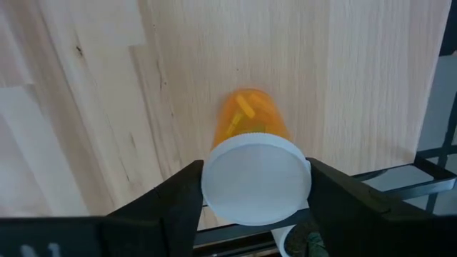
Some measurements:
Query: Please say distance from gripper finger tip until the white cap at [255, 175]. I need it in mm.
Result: around 19 millimetres
